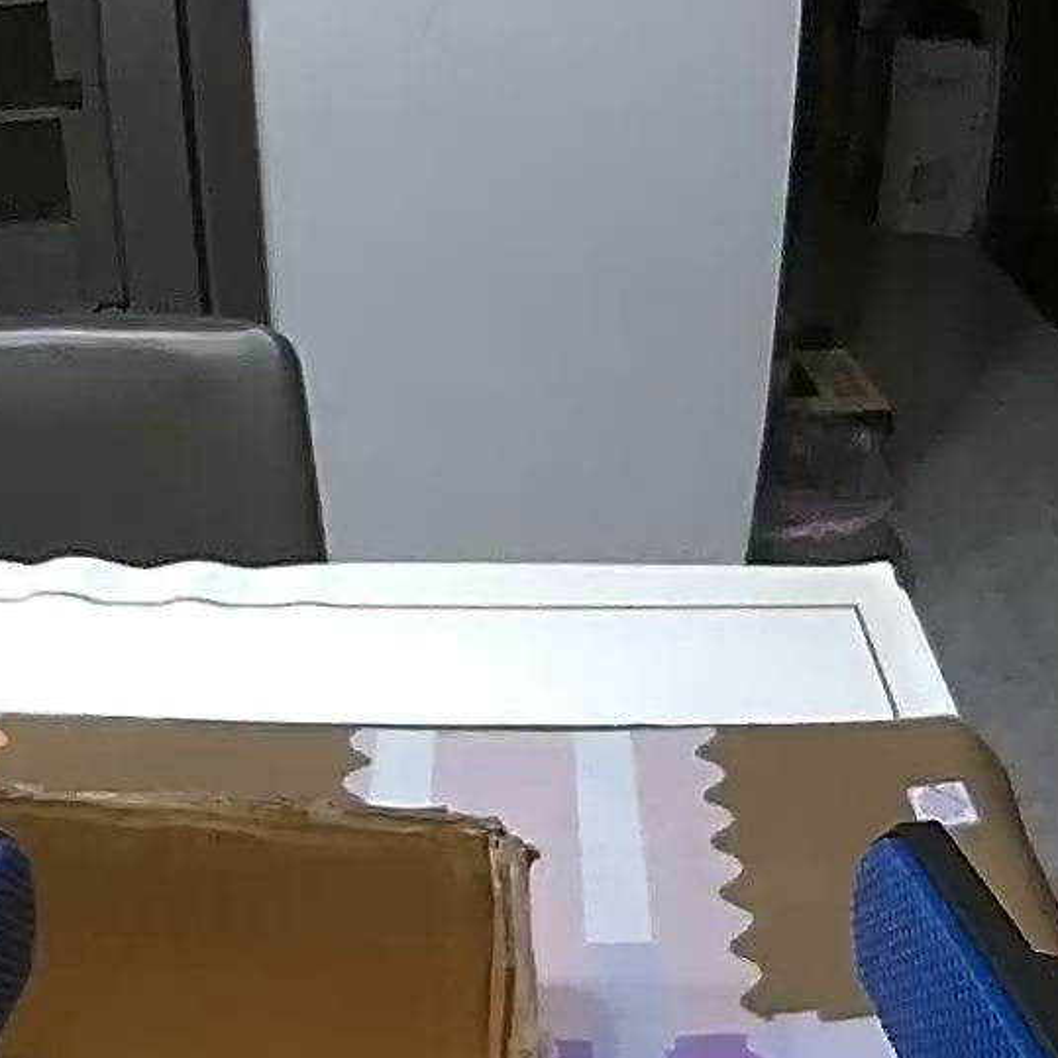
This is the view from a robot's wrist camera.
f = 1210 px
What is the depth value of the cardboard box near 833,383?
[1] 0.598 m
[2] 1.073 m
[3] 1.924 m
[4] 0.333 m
[3] 1.924 m
